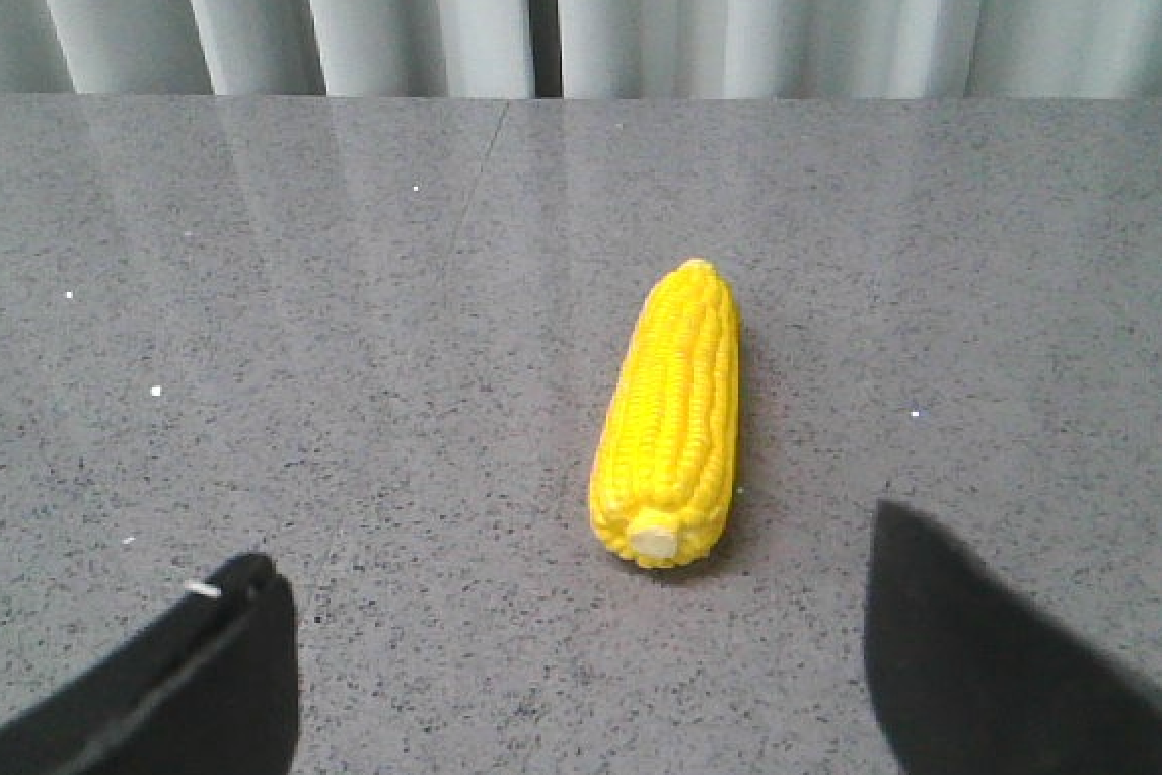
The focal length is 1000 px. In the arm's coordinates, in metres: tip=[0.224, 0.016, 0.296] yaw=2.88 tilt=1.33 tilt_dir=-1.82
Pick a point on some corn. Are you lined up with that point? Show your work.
Corn: at (666, 453)
Going straight down, the gripper lands: below the image
Gap right in the image ≈ 0.019 m
Gap up in the image ≈ 0.183 m
Image right, in the arm's axes = (cos(yaw), sin(yaw)) = (cos(2.88), sin(2.88)) = (-0.966, 0.259)
Image up, in the arm's axes = (-sin(yaw), cos(yaw)) = (-0.259, -0.966)
Move = gap right × image right + gap up × image up = 0.019 × (-0.966, 0.259) + 0.183 × (-0.259, -0.966) = (-0.066, -0.172) m
Goal = tip + move = (0.224, 0.016) + (-0.066, -0.172) = (0.158, -0.156) m
Distance to move = √((-0.066)² + (-0.172)²) = 0.184 m
Lined up (within 0.02 m)? 0.184 ≥ 0.02, so no
